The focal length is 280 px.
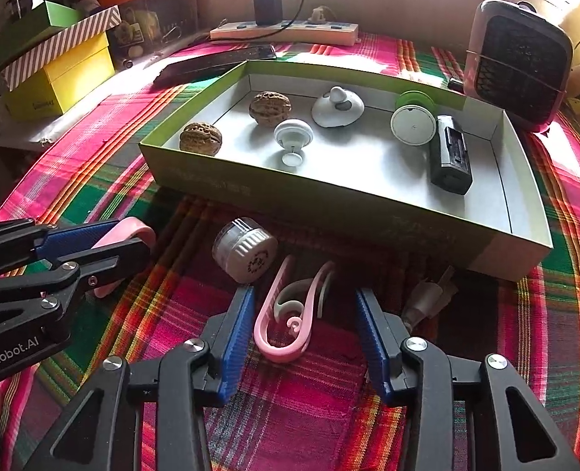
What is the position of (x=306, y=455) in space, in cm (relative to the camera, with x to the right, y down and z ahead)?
(0.5, 8.8, 8.7)

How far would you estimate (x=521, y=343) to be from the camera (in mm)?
101

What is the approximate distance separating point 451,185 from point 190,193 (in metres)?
0.166

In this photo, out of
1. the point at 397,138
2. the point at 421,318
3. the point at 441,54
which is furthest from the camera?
the point at 441,54

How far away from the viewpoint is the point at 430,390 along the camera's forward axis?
0.057 metres

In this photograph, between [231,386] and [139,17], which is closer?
[231,386]

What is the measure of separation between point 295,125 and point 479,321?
0.156 metres

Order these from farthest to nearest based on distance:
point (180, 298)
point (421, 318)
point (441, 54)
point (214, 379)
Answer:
point (441, 54), point (180, 298), point (421, 318), point (214, 379)

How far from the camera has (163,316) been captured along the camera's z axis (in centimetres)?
12.6

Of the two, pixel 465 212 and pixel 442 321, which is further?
pixel 465 212

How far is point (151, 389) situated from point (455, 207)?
0.583 ft

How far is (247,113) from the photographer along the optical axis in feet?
0.735

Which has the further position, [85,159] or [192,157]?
[85,159]

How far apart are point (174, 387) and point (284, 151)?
0.537 feet

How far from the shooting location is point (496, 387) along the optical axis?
0.171 feet

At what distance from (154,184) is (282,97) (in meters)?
0.114

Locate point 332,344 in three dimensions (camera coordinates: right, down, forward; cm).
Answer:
(1.8, 4.8, 11.5)

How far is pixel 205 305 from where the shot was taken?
12.9cm

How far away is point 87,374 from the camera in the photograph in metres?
0.105

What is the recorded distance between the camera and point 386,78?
194mm

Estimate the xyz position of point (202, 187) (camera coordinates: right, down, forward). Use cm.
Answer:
(-5.2, -2.8, 15.8)

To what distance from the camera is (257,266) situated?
12.6cm

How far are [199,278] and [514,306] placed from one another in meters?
0.170
